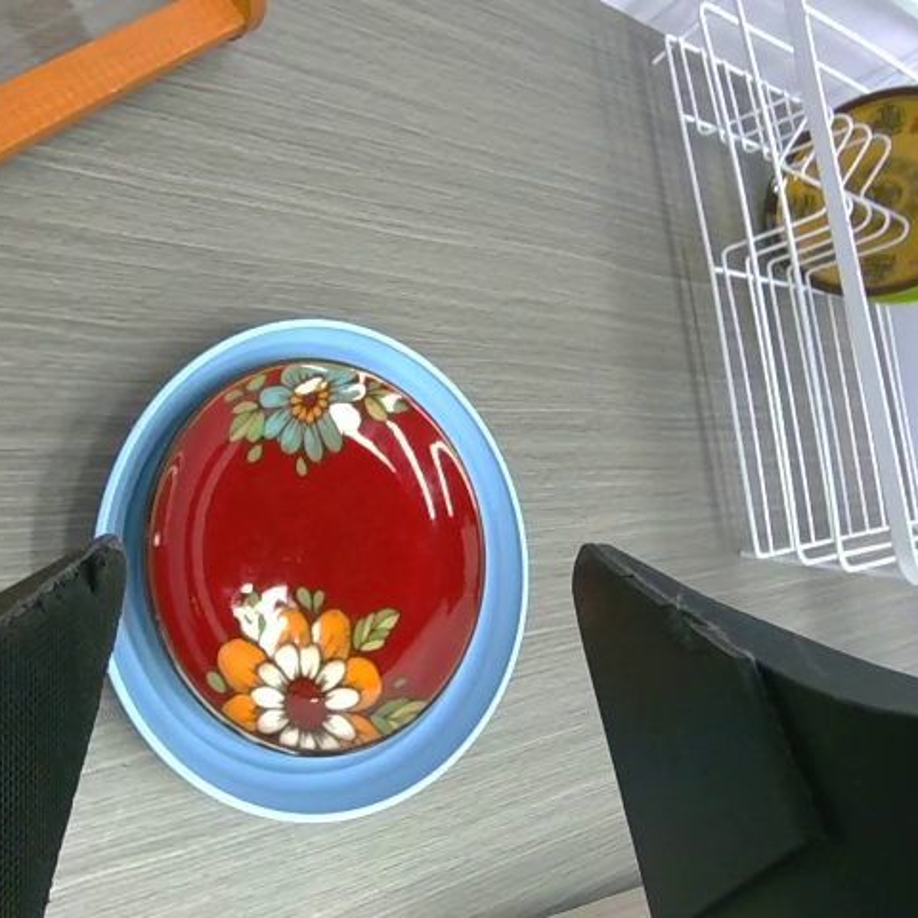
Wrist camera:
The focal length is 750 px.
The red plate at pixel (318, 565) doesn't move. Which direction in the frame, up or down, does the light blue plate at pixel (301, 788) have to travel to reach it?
Up.
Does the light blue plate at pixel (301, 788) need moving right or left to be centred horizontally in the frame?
Right.
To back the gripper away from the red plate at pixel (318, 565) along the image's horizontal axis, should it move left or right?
Right.
